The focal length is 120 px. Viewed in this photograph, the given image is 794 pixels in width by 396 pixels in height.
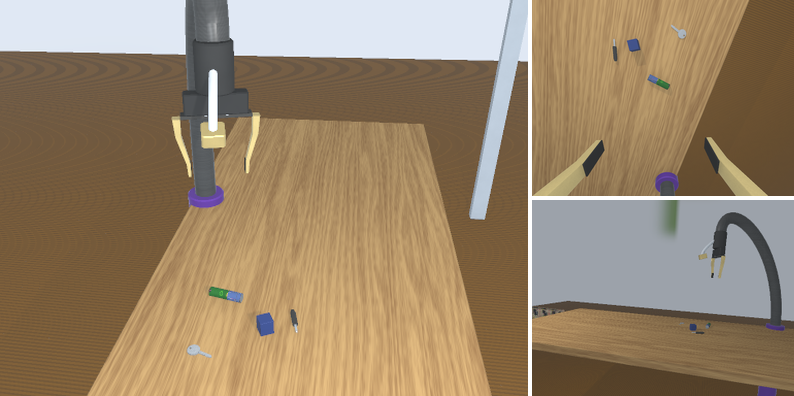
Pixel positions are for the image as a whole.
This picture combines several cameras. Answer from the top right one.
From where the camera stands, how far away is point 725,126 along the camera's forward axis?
3.991ft

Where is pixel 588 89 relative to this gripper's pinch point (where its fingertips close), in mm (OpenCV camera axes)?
(-212, -66, 244)

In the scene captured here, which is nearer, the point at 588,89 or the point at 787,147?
the point at 588,89

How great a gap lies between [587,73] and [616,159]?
31.2 cm

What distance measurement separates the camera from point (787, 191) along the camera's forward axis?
4.987ft

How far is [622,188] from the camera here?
18.31 inches

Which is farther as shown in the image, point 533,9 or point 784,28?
point 784,28

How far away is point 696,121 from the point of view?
0.390 meters

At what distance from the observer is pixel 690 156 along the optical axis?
1.315 m

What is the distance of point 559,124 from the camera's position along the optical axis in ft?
1.242

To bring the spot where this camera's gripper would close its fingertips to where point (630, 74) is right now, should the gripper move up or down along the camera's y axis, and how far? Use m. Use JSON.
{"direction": "up", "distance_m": 0.110}

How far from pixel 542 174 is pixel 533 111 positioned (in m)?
0.257

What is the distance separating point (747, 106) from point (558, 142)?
1.417 meters

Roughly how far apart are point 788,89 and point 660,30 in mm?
1458

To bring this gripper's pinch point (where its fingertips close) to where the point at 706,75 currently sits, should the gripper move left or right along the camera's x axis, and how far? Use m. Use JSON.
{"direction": "right", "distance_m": 0.136}

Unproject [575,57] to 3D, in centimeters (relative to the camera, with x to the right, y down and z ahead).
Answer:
(-24.2, -11.2, 32.3)

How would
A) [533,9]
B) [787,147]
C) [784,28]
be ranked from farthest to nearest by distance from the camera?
1. [787,147]
2. [784,28]
3. [533,9]

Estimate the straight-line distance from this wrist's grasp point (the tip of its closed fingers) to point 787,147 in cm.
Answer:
192.8

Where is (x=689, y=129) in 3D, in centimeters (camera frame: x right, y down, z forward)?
(9.1, 10.6, 39.7)

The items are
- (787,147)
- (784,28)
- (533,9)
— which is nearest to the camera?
(533,9)

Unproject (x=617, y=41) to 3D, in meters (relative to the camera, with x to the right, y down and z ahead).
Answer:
(-0.123, -0.152, 0.314)

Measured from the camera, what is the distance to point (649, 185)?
1.529 feet

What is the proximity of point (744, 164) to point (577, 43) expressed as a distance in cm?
184.3

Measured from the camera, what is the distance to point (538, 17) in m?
0.294

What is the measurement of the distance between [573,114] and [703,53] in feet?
1.437

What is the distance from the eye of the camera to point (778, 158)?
1.359 m
